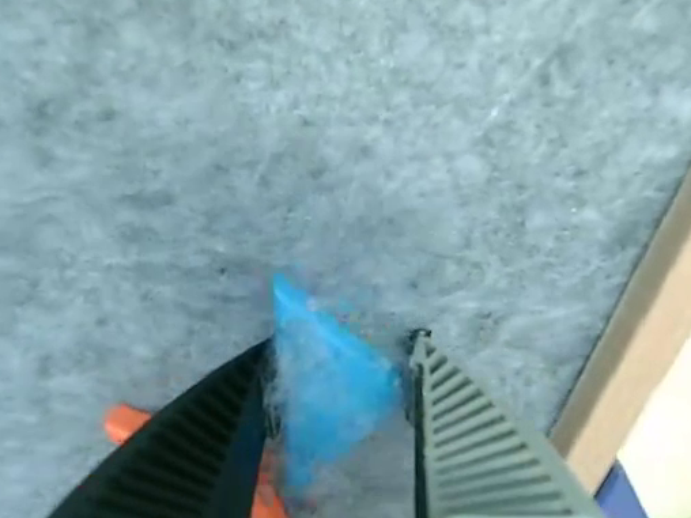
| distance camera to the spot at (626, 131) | 10.9cm. |
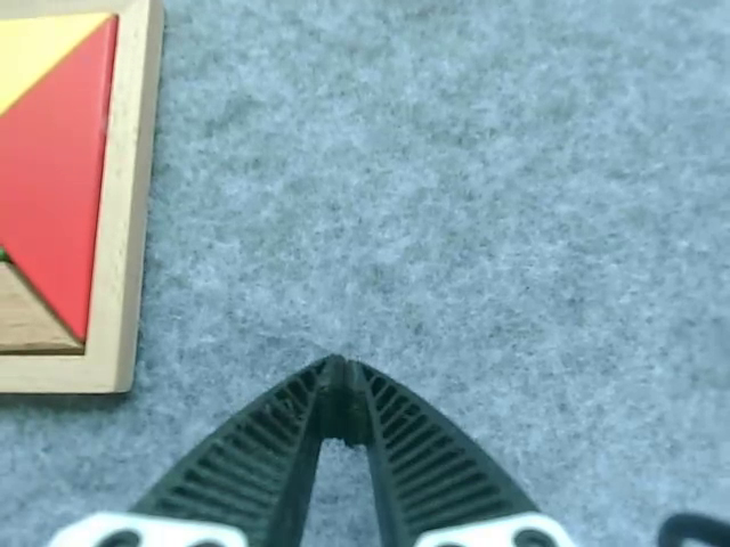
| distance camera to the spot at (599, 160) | 14.5cm. |
